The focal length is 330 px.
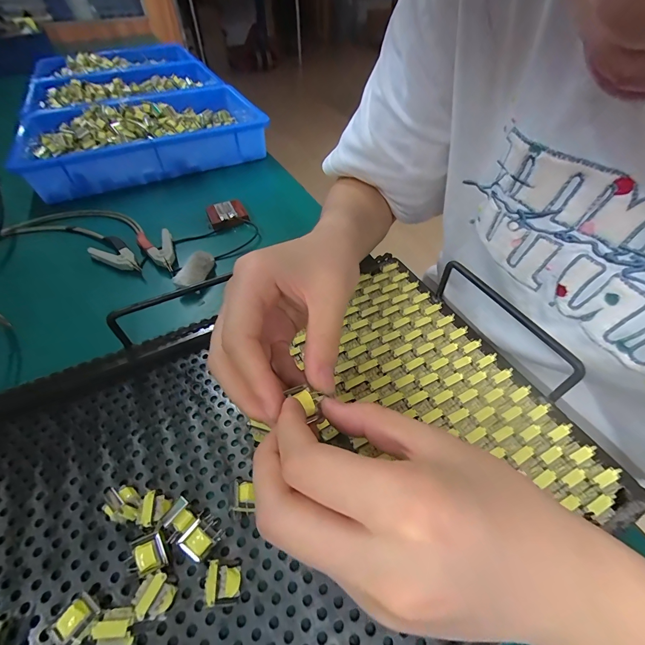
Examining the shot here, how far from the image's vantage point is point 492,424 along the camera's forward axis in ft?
0.759

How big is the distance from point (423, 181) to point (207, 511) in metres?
0.313

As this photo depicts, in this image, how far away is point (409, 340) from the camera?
0.281 m

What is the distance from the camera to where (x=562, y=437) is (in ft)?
0.735

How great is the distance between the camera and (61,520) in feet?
0.687

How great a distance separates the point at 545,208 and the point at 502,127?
0.062 meters

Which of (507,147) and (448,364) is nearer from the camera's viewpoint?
(507,147)

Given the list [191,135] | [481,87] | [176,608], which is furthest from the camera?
[191,135]

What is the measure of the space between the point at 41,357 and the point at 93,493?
0.191 meters

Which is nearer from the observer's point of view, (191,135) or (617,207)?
(617,207)

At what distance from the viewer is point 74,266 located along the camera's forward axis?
39.4 cm

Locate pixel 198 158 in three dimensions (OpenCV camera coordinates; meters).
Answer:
(-0.199, -0.263, 0.523)

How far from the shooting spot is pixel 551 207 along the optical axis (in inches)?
8.46

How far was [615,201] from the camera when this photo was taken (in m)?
0.197

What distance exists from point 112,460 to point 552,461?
30.2 cm

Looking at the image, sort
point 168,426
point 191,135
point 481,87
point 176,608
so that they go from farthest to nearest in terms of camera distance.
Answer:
point 191,135 → point 168,426 → point 481,87 → point 176,608

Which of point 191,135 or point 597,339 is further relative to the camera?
point 191,135

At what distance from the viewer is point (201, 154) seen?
517 mm

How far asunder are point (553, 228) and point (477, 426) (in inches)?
5.70

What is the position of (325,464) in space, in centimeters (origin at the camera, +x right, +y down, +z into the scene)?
(0.1, 5.1, 11.7)

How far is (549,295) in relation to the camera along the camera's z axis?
24.8 centimetres

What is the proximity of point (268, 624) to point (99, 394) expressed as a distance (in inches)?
8.14

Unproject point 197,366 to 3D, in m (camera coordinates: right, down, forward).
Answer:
(-0.109, 0.038, 0.285)
